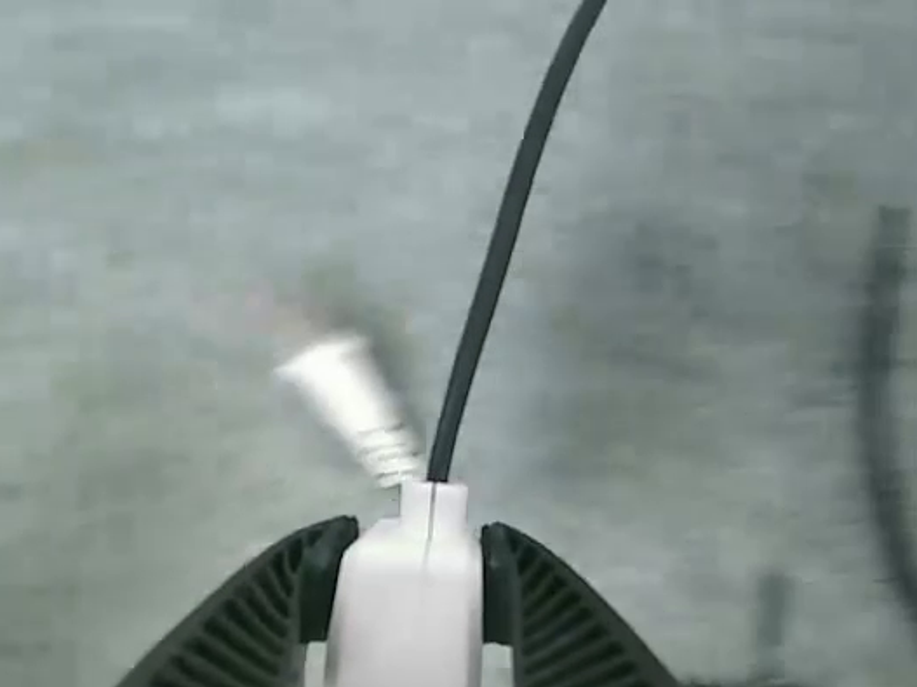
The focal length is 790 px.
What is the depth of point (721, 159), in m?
0.189
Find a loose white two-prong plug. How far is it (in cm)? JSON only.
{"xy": [345, 409], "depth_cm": 20.4}
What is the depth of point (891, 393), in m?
0.194
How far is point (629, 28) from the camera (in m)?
0.186
